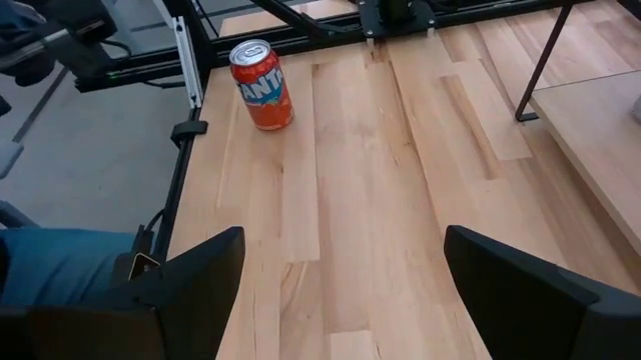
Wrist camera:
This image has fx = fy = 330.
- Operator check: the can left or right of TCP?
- Left
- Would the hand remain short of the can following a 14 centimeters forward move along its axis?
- Yes
